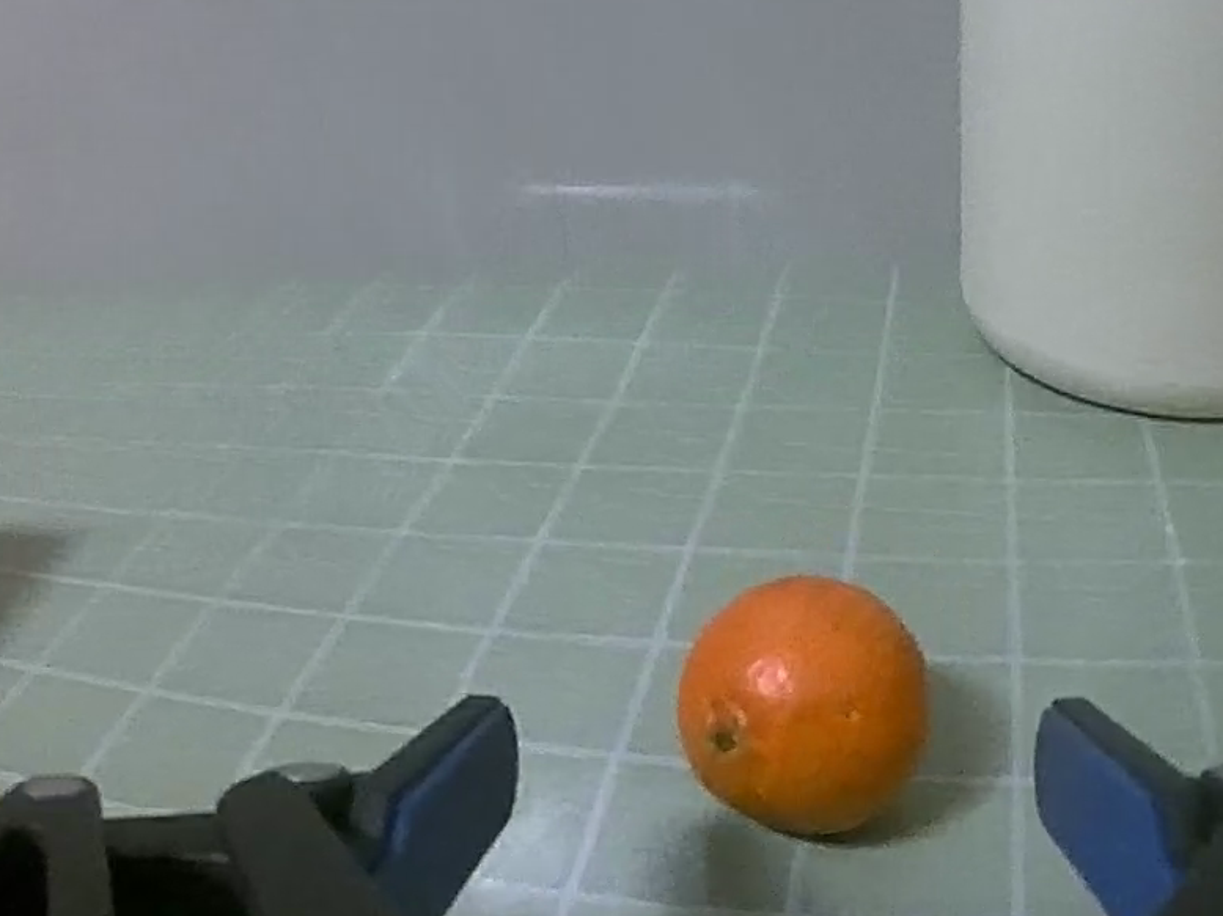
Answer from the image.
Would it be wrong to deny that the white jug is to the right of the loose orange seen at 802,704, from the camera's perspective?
yes
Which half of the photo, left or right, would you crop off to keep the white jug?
left
